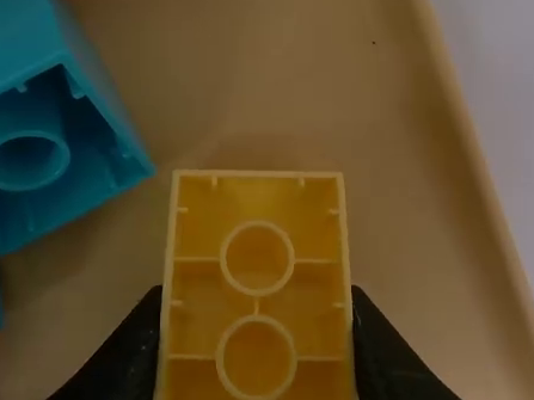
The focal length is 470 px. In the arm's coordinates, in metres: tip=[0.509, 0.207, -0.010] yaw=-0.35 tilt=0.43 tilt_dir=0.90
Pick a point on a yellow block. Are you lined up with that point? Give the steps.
Yellow block: at (256, 297)
Going straight down, the gripper lands at: (249, 313)
Gap right in the image ≈ -0.001 m
Gap up in the image ≈ 0.008 m
Image right, in the arm's axes = (cos(yaw), sin(yaw)) = (cos(-0.35), sin(-0.35)) = (0.939, -0.343)
Image up, in the arm's axes = (-sin(yaw), cos(yaw)) = (0.343, 0.939)
Move = gap right · image right + gap up · image up = -0.001 · (0.939, -0.343) + 0.008 · (0.343, 0.939) = (0.002, 0.008) m
Target = tip + move = (0.509, 0.207) + (0.002, 0.008) = (0.511, 0.215) m
Distance to move = √(0.002² + 0.008²) = 0.008 m
Lined up (within 0.02 m)? 0.008 < 0.02, so yes
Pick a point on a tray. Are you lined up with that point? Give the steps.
Tray: at (452, 105)
Going straight down, the gripper lands at: (249, 313)
Gap right in the image ≈ 0.045 m
Gap up in the image ≈ 0.042 m
Image right, in the arm's axes = (cos(yaw), sin(yaw)) = (cos(-0.35), sin(-0.35)) = (0.939, -0.343)
Image up, in the arm's axes = (-sin(yaw), cos(yaw)) = (0.343, 0.939)
Move = gap right · image right + gap up · image up = 0.045 · (0.939, -0.343) + 0.042 · (0.343, 0.939) = (0.057, 0.024) m
Target = tip + move = (0.509, 0.207) + (0.057, 0.024) = (0.566, 0.231) m
Distance to move = √(0.057² + 0.024²) = 0.062 m
Lined up (within 0.02 m)? 0.062 ≥ 0.02, so no
